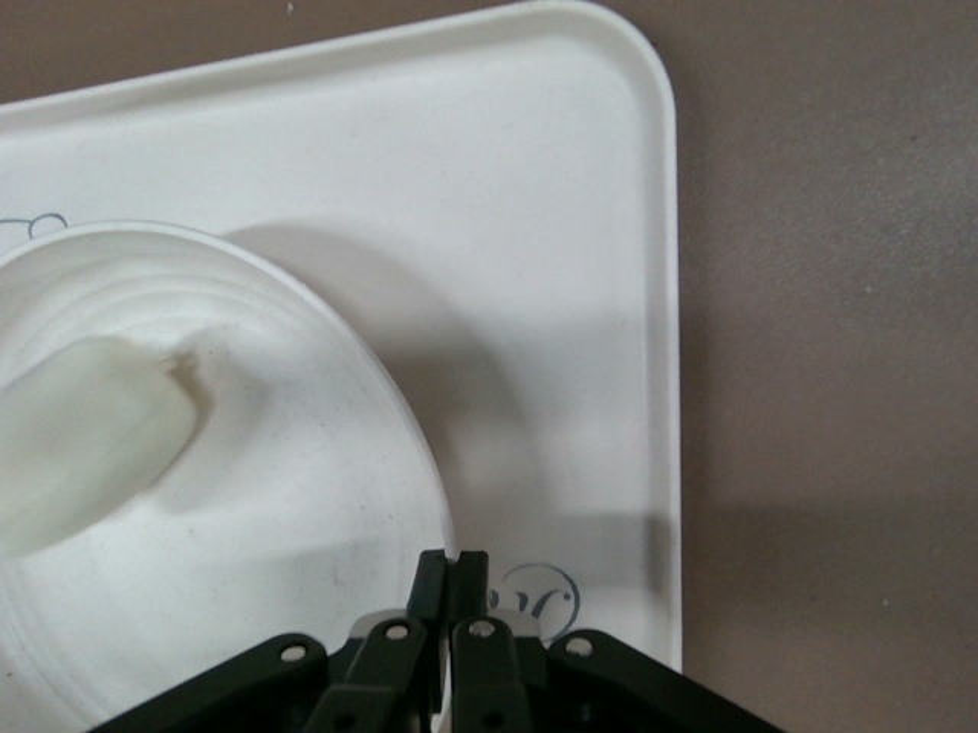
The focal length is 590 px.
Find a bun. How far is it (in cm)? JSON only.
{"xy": [86, 434], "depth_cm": 17.0}
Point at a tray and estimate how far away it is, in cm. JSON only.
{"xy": [537, 292], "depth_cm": 16.9}
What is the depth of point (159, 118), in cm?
19.7
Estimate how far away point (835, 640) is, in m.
0.16
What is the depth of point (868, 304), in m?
0.15
